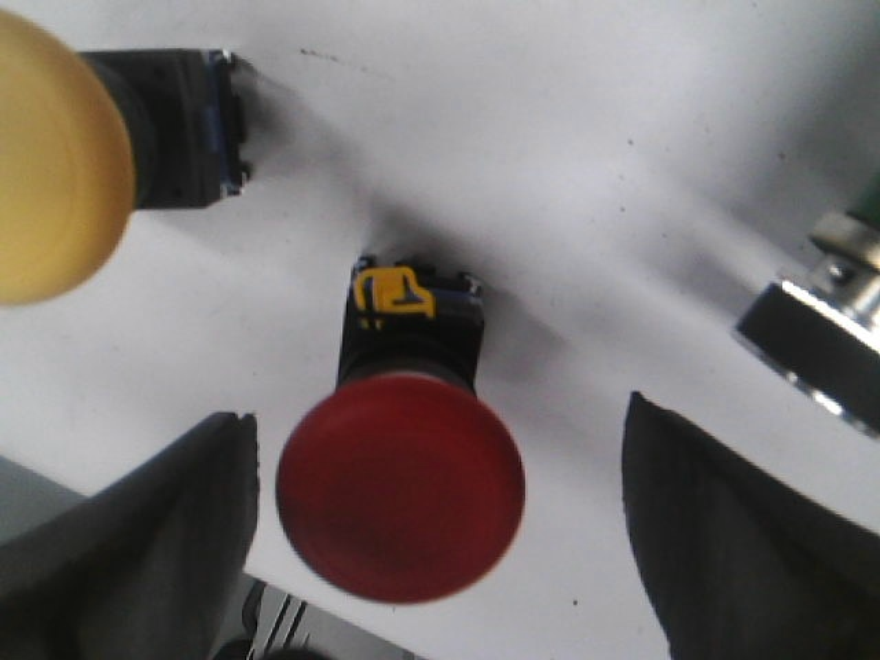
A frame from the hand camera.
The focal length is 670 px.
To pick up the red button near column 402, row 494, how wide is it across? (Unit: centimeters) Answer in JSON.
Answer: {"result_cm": 3.7}
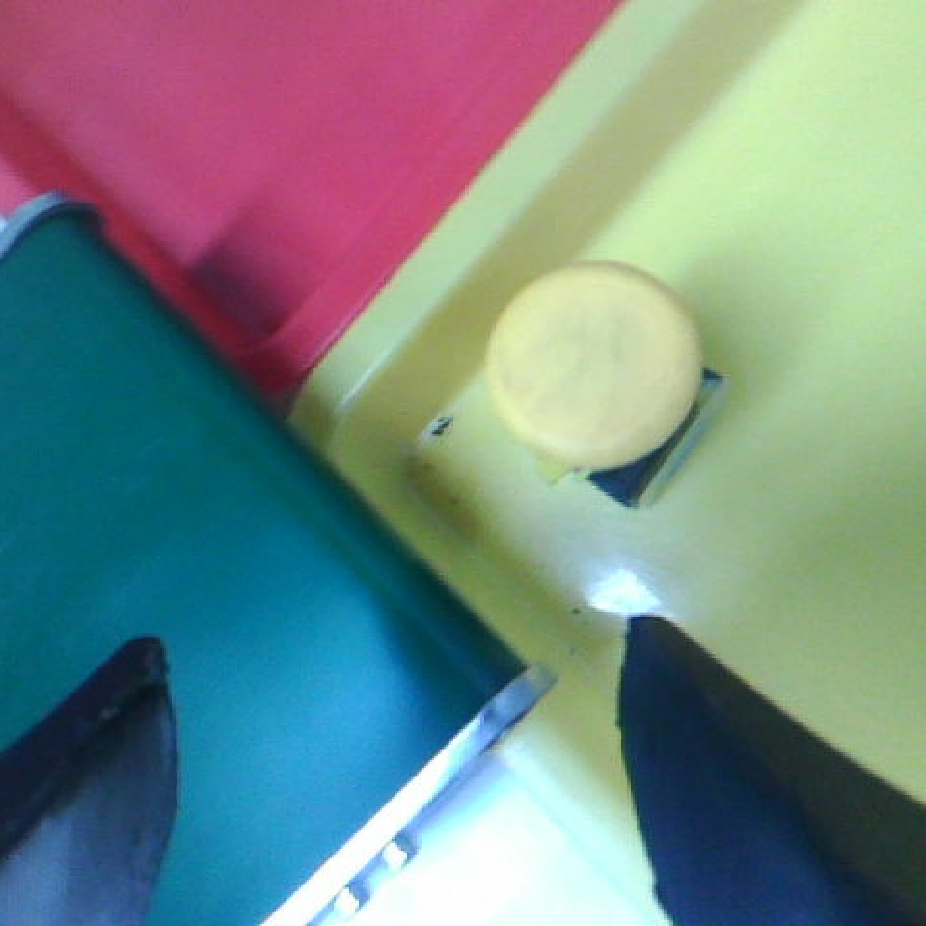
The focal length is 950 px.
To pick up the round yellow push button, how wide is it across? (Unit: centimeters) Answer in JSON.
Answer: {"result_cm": 3.6}
